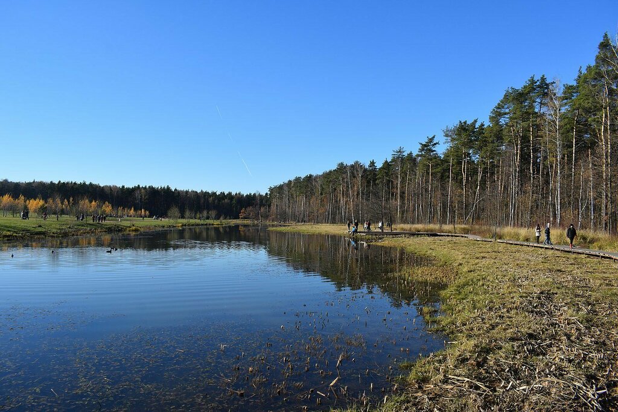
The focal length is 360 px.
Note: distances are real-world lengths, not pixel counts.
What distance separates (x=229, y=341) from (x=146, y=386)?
3208 millimetres

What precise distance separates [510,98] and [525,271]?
4370cm

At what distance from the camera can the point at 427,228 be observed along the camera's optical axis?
58375 millimetres

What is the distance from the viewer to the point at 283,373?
8.62 m

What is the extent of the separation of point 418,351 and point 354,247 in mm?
31877

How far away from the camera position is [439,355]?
30.5 feet

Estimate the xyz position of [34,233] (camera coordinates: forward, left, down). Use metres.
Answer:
(49.41, 37.76, 3.81)

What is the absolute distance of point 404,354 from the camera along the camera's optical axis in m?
9.85

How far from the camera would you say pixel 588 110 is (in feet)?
125

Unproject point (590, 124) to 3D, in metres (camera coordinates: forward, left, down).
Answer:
(43.31, -33.90, -9.81)

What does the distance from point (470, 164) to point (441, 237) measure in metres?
29.8

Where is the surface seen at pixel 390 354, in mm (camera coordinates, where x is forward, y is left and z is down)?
(9906, -2252, 4089)

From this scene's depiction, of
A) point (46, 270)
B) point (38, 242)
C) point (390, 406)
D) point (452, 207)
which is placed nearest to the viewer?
point (390, 406)

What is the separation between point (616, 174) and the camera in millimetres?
39688

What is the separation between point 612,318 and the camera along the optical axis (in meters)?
10.3

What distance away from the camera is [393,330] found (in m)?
12.0

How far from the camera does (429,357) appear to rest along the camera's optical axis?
361 inches

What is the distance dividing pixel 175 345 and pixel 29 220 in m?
68.0

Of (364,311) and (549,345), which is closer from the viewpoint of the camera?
(549,345)

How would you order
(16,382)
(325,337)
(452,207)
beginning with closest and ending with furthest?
1. (16,382)
2. (325,337)
3. (452,207)

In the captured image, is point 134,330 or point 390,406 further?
point 134,330

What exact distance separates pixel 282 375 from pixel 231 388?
127 cm

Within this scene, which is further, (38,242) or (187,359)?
(38,242)
